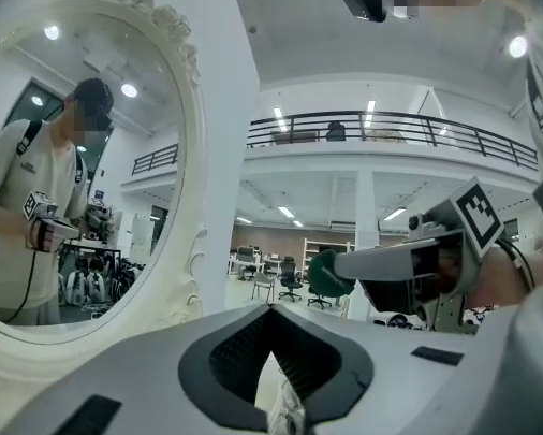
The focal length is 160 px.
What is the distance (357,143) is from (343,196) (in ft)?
4.81

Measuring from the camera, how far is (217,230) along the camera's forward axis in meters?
0.48

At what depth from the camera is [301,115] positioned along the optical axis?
299.6 centimetres

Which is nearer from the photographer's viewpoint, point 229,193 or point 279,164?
point 229,193

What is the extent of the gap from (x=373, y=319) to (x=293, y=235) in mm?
3893

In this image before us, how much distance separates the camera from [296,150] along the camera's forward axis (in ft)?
8.31

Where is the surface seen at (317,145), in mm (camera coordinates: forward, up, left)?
(2459, 1167, -737)

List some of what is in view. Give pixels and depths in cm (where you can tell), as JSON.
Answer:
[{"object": "ornate oval mirror", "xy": [58, 184]}, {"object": "round green disc", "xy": [331, 274], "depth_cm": 15.6}]

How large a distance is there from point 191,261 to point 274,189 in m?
3.58

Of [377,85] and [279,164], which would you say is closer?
[279,164]

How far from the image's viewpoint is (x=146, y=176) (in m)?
3.95

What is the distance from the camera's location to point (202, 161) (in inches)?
14.49

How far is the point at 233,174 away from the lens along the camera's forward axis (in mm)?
582

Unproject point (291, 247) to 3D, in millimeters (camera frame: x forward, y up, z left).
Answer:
(5465, -1030, -679)

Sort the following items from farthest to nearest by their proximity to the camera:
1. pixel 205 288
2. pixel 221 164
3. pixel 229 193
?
pixel 229 193
pixel 221 164
pixel 205 288

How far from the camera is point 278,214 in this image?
5067 millimetres

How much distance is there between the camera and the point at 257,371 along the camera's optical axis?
0.271ft

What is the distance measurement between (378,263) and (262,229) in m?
5.69
